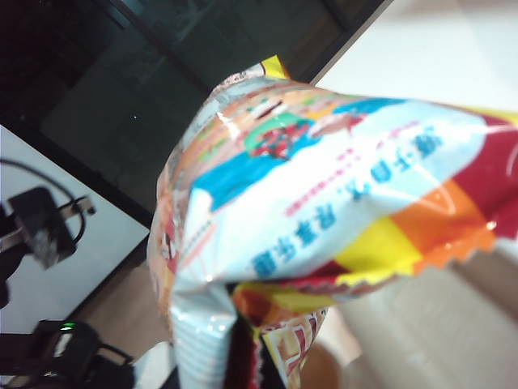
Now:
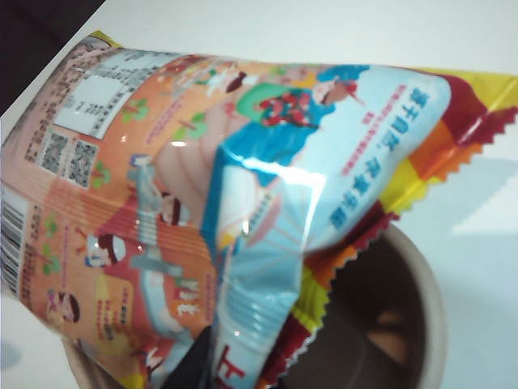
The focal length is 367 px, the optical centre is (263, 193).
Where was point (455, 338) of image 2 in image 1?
out of view
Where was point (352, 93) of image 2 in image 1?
moved
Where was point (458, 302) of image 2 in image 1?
out of view
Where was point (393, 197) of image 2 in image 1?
moved
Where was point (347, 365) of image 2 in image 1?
out of view
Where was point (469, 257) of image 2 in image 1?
out of view
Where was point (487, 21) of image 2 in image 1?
out of view
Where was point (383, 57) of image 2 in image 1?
out of view
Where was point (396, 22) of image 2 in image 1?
out of view
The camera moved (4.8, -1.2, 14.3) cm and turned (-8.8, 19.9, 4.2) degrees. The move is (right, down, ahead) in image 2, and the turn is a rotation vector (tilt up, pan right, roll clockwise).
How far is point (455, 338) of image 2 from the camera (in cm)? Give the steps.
Match in image 1: out of view, so can't triangulate
Depth ≈ 12.8 cm
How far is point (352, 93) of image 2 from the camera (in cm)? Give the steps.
Match in image 1: it moved, so can't triangulate
Depth ≈ 7.9 cm
